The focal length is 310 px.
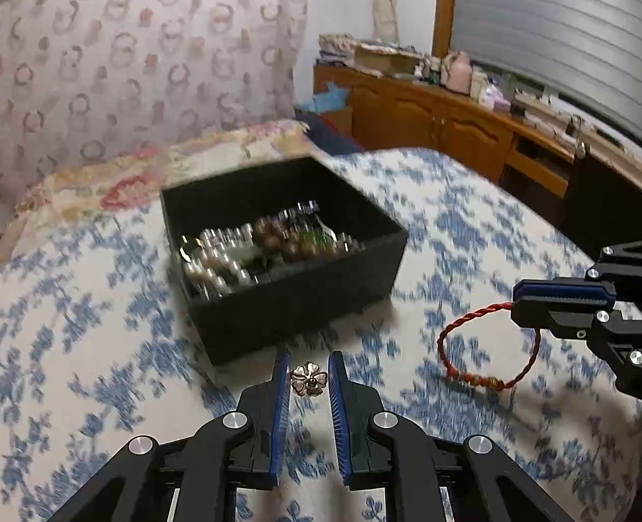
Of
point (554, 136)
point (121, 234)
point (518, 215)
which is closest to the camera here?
point (121, 234)

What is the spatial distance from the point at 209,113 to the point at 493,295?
6.733ft

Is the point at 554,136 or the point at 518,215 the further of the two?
the point at 554,136

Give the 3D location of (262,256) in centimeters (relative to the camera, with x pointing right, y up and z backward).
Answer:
(-3.8, 0.3, -20.1)

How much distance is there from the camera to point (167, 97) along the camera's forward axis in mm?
1561

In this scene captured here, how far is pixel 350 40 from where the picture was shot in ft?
5.564

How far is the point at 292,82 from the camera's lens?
1.920m

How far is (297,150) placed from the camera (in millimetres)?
1123

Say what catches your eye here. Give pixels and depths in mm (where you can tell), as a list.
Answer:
- floral pillow [170, 163]: 1040 mm
- bracelet [482, 379]
- blue-and-white floral bedspread [59, 344]: 158 mm
- small metal flower brooch [309, 379]: 116 mm
- black open box [305, 288]: 157 mm

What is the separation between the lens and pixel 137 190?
0.892 metres

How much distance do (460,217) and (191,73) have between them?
1.935 meters

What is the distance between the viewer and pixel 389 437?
2.71 inches

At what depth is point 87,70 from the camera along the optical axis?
114.0 centimetres

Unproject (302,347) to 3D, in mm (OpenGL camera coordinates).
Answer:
(-11, -51, -179)

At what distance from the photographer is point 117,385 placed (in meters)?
0.145

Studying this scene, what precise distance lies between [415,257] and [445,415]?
134 millimetres

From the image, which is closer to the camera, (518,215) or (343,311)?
(343,311)

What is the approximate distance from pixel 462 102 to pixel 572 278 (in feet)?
4.645
